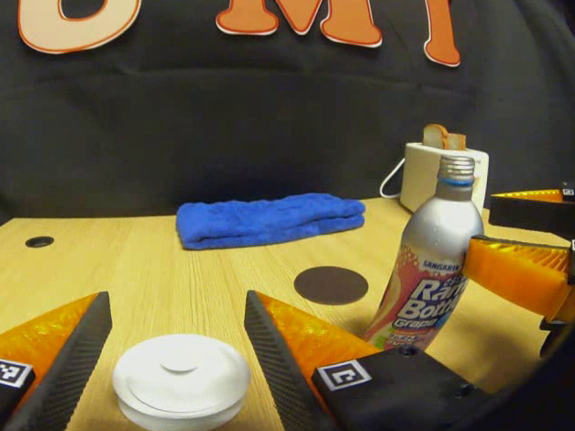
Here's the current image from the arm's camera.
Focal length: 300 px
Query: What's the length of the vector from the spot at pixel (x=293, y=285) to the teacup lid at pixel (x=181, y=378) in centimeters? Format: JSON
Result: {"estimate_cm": 25.3}
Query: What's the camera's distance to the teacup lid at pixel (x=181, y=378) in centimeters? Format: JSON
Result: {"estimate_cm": 15.1}
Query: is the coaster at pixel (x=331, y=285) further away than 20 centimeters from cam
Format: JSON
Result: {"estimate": true}
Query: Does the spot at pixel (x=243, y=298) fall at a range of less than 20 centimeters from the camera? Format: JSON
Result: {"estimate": false}
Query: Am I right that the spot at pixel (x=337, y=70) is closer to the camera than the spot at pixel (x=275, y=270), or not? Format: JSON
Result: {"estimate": false}
